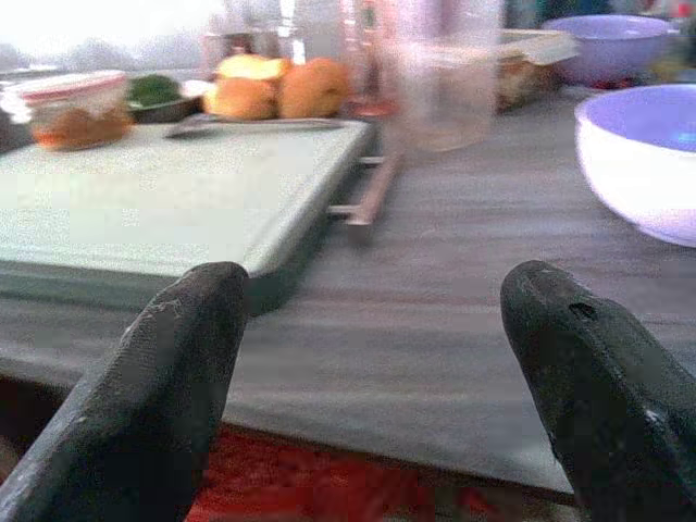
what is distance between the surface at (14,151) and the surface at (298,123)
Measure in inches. 11.5 inches
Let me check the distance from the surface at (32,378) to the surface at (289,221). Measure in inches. 5.9 inches
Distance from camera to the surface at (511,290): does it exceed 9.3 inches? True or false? false
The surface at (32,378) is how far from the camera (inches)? 8.1 inches
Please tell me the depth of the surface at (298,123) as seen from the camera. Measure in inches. 16.4 inches
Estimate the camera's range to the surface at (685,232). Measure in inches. 8.2 inches
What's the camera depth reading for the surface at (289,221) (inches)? 9.9 inches
